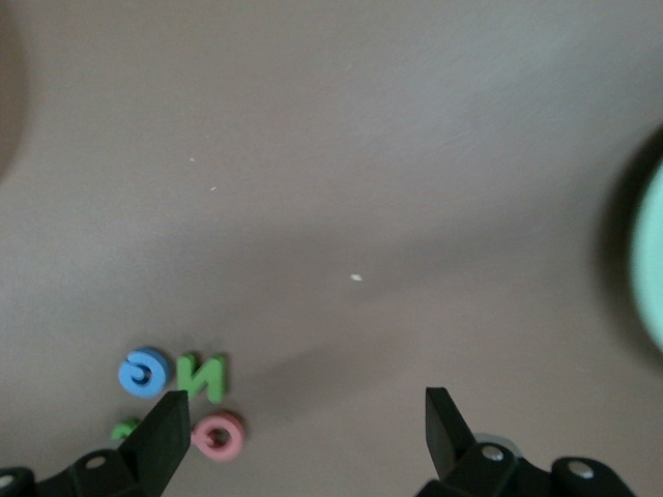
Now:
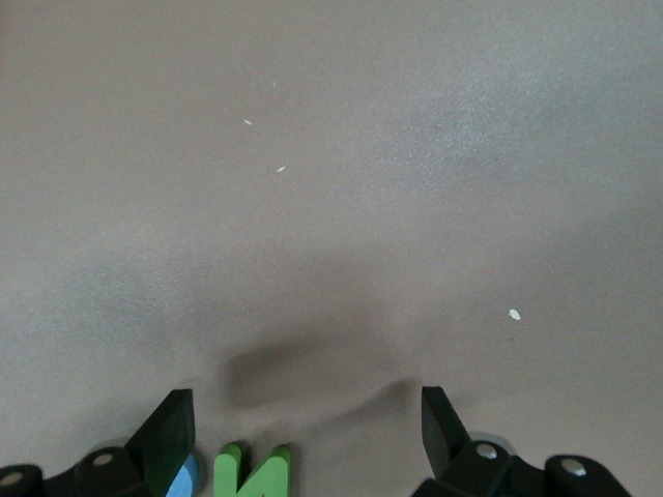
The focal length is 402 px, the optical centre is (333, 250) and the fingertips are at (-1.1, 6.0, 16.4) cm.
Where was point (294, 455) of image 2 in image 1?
[227, 360]
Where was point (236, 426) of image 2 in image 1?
[191, 341]
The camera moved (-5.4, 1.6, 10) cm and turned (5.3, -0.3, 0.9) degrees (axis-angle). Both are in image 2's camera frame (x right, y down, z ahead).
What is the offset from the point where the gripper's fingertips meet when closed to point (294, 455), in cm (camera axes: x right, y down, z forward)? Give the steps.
Same point in image 1: (227, 360)
Lens distortion: small
With the camera's turn undone = (227, 360) rotated by (-5.3, 0.3, -0.9) degrees = (228, 403)
Disparity in x = 228 - 294 = -66 px
Pixels from centre = 228 - 333 = -105 px
Depth = (focal length * move right - pixels from centre * move ahead) / disparity = (402 * (-5.4) - (-105) * 10) / (-66) = (-2170.8 - (-1050)) / (-66) = -1120.8 / (-66) = 17.0 cm
Right of the camera = (x - centre x) * depth / focal length = (294 - 333) * 17.0 / 402 = -1.6 cm
Down from the camera = (y - centre y) * depth / focal length = (455 - 250) * 17.0 / 402 = 8.7 cm
From the fingertips = (right, down, depth) - fingertips = (-1.6, 8.7, 17.0) - (-1.1, 6.0, 16.4) = (-0.5, 2.7, 0.6) cm
Between the fingers? no
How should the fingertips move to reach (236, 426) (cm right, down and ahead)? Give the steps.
Same point in image 1: (191, 341)
Lens distortion: small
With the camera's turn undone = (191, 341) rotated by (-5.3, 0.3, -0.9) degrees = (191, 383)
Disparity in x = 191 - 236 = -45 px
Pixels from centre = 191 - 333 = -142 px
Depth = (focal length * move right - pixels from centre * move ahead) / disparity = (402 * (-5.4) - (-142) * 10) / (-45) = (-2170.8 - (-1420)) / (-45) = -750.8 / (-45) = 16.7 cm
Right of the camera = (x - centre x) * depth / focal length = (236 - 333) * 16.7 / 402 = -4.0 cm
Down from the camera = (y - centre y) * depth / focal length = (426 - 250) * 16.7 / 402 = 7.3 cm
From the fingertips = (right, down, depth) - fingertips = (-4.0, 7.3, 16.7) - (-1.1, 6.0, 16.4) = (-2.9, 1.3, 0.3) cm
Between the fingers? maybe
